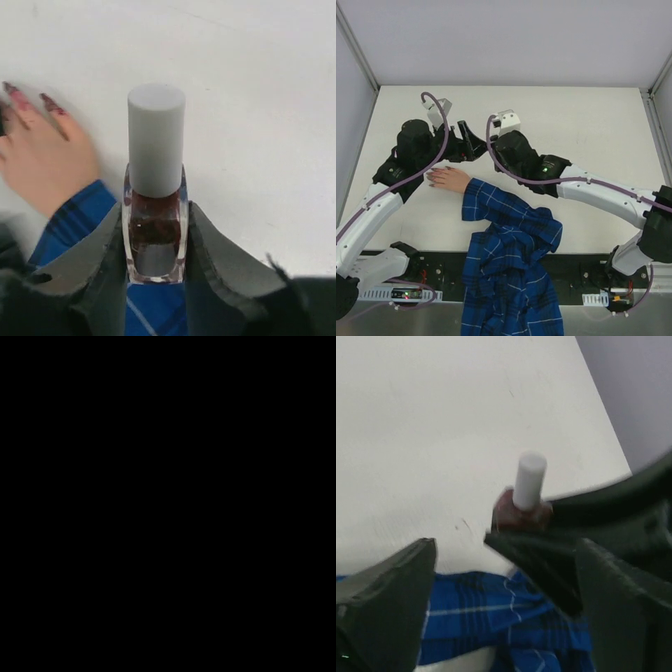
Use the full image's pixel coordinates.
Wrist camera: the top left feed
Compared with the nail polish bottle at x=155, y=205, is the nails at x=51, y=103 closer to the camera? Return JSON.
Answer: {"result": false}
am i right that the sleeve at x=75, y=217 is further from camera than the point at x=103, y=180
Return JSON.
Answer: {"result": false}
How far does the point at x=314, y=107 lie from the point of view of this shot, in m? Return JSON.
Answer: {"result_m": 0.357}
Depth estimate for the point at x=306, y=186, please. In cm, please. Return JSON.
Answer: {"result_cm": 34.2}
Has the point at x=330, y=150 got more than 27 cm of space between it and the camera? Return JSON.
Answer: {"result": true}
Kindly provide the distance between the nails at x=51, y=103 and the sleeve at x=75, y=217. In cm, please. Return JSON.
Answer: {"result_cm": 13.0}
